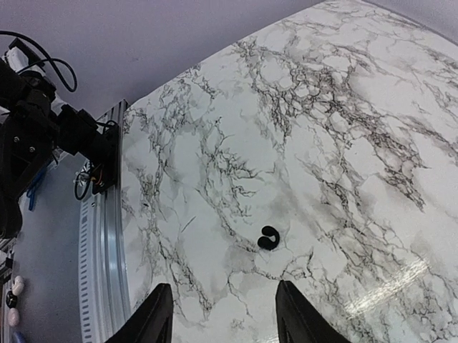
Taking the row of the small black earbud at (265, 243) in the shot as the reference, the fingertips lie below it.
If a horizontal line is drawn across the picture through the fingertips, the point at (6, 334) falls below it.
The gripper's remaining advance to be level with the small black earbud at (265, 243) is 14 cm.
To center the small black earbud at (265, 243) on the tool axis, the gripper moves 5 cm right and 10 cm down.
